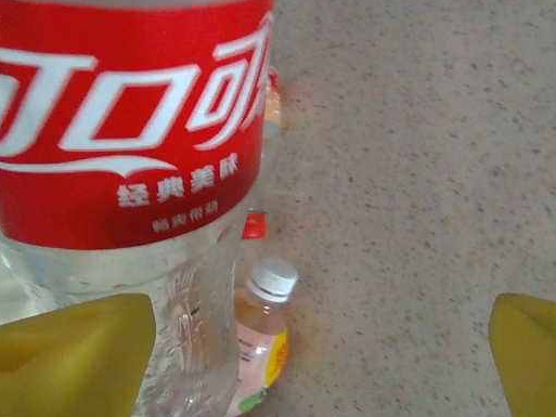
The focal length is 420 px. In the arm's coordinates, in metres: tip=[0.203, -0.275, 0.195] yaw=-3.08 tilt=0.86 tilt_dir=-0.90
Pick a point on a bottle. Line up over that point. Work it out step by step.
Bottle: pixel (261, 299)
Where the gripper would land: (497, 272)
Gap right in the picture ≈ -0.138 m
Gap up in the picture ≈ -0.021 m
Picture right, in the arm's axes = (cos(yaw), sin(yaw)) = (cos(-3.08), sin(-3.08)) = (-0.998, -0.062)
Picture up, in the arm's axes = (-sin(yaw), cos(yaw)) = (0.062, -0.998)
Move = gap right × picture right + gap up × picture up = -0.138 × (-0.998, -0.062) + (-0.021) × (0.062, -0.998) = (0.136, 0.030) m
Goal = tip + move = (0.203, -0.275) + (0.136, 0.030) = (0.339, -0.245) m
Length of the move = √(0.136² + 0.030²) = 0.139 m
Already lined up (within 0.02 m)? 0.139 ≥ 0.02, so no
